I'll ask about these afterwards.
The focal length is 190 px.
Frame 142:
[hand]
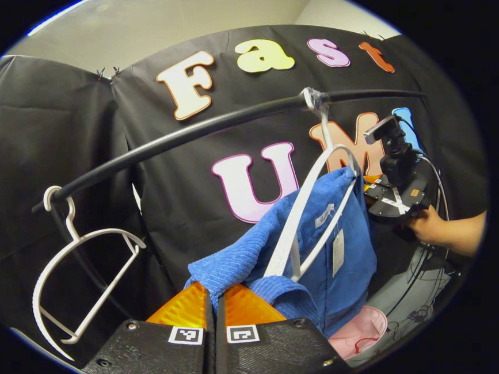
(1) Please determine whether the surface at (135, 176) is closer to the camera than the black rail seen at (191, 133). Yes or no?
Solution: No.
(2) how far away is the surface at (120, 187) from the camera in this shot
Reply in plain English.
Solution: 0.564 meters.
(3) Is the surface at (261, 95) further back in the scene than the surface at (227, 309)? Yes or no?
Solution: Yes.
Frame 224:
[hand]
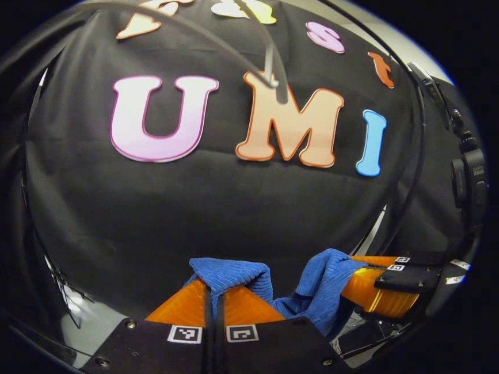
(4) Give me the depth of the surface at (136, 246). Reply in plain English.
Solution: Close to 0.476 meters.
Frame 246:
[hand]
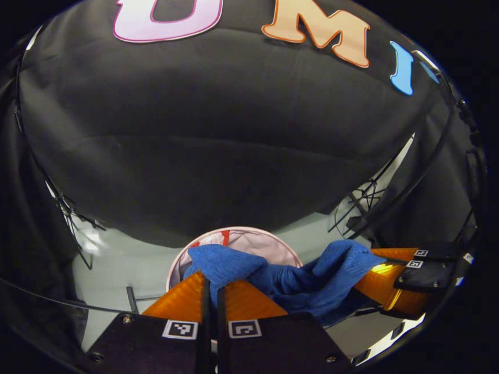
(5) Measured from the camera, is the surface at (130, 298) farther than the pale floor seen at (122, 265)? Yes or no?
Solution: No.
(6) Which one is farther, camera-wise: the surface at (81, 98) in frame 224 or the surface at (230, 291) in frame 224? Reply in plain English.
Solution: The surface at (81, 98) in frame 224 is more distant.
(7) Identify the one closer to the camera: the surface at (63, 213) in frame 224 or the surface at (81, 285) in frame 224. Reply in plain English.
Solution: The surface at (63, 213) in frame 224 sits closer.
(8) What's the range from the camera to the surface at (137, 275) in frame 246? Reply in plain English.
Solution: Approximately 0.671 meters.
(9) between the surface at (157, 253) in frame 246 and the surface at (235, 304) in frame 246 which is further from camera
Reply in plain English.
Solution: The surface at (157, 253) in frame 246.
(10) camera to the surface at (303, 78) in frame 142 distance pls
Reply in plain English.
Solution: Depth: 0.595 meters.
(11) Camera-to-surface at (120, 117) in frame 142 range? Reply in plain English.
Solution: About 0.623 meters.
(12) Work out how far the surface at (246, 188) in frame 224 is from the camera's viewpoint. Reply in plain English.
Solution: Roughly 0.529 meters.
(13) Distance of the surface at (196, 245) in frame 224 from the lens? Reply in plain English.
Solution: I'd say 0.548 meters.
